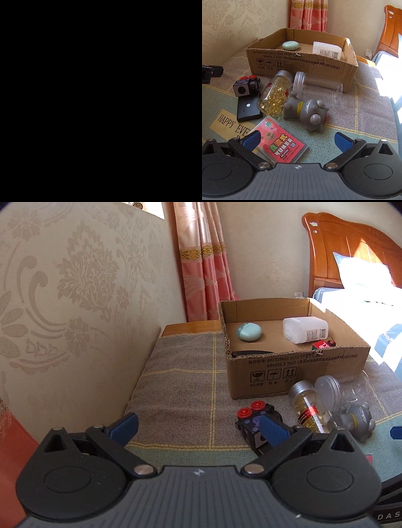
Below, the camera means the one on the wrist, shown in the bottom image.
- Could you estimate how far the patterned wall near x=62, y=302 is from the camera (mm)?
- Somewhere near 158 millimeters.
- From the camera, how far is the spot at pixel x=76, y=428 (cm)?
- It's 17.5 centimeters away.
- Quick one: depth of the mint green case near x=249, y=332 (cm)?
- The depth is 36.5 centimeters.
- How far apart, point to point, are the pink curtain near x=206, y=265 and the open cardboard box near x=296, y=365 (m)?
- ~0.726 meters
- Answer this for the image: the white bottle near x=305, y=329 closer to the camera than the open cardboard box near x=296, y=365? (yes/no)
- no
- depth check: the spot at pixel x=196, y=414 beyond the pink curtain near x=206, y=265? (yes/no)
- no
